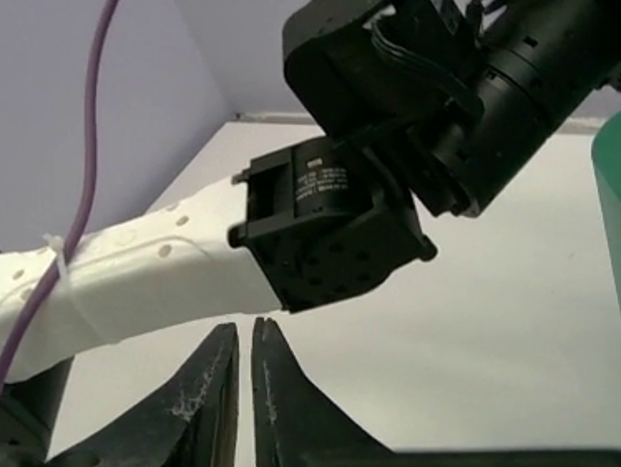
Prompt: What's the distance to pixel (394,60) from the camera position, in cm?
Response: 25.1 cm

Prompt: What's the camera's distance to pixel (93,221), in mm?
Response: 998 mm

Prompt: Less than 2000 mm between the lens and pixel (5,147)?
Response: yes

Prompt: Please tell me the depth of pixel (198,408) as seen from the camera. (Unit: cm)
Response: 9.2 cm

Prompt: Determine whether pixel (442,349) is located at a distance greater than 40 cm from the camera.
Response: yes

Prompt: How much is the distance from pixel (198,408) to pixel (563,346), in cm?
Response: 56.6 cm

